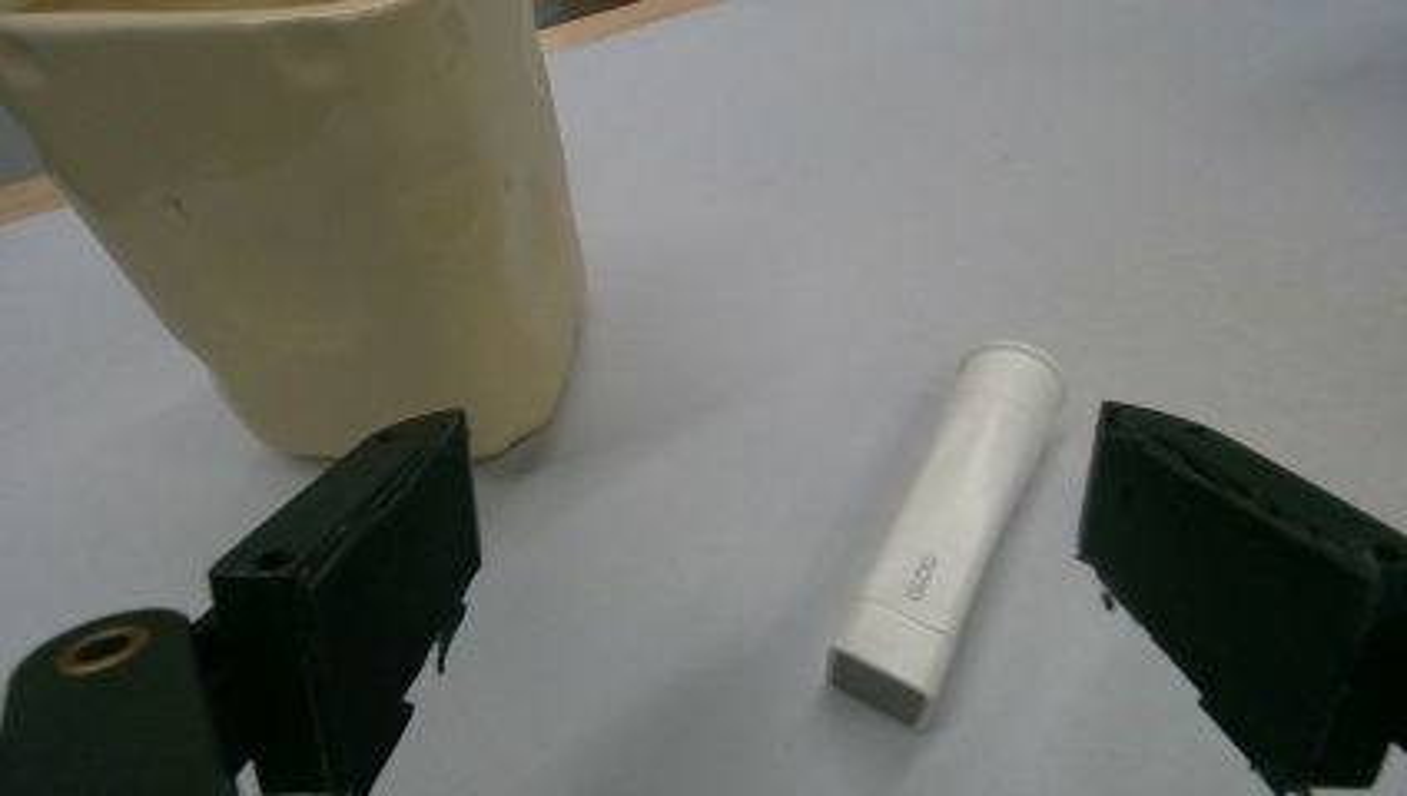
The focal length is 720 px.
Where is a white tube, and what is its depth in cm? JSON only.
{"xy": [954, 512], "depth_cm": 14.6}
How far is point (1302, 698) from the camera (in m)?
0.06
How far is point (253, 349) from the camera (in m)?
0.15
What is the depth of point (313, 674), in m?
0.06
